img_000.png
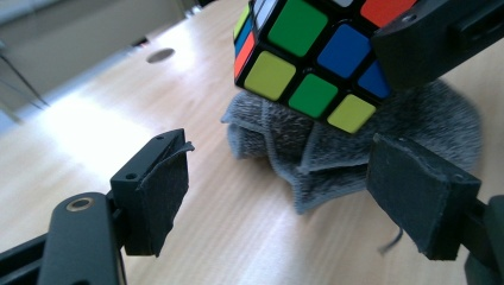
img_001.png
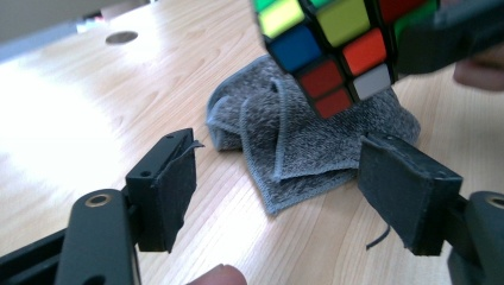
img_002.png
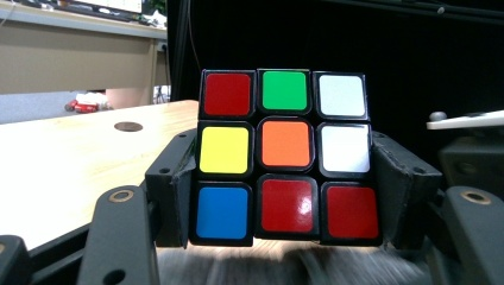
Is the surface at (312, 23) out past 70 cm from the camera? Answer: Yes
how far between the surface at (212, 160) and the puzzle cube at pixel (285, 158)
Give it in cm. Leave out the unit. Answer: 2.5
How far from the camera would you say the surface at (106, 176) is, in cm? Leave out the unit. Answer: 33.0
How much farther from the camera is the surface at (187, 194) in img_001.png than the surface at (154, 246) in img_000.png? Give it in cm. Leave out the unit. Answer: 2.0
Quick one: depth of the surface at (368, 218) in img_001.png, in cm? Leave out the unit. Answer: 17.6
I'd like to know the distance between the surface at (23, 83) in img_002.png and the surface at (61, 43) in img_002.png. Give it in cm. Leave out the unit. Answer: 27.7
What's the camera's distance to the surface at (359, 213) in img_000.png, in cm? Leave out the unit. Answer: 16.3
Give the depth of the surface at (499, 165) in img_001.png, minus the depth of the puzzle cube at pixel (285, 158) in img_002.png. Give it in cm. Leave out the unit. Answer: 11.7
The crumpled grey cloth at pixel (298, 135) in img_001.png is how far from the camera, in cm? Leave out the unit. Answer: 20.1
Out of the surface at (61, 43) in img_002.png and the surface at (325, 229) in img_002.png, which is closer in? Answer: surface at (325, 229) in img_002.png
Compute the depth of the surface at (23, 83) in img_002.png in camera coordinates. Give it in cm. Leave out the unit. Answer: 128.5
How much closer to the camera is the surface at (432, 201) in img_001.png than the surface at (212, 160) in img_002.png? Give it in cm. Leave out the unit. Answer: 2.4
